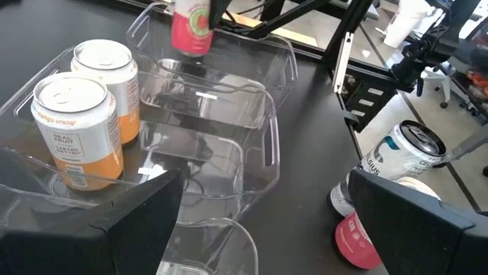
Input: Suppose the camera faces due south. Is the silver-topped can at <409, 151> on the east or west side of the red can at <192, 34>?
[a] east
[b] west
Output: [b]
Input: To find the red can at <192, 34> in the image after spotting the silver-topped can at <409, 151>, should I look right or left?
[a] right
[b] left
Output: [b]
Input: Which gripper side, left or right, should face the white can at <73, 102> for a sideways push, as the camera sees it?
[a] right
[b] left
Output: [b]
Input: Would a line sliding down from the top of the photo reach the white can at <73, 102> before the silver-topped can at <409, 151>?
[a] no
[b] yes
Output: [b]
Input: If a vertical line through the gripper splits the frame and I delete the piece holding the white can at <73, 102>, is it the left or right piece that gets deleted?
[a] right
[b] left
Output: [b]
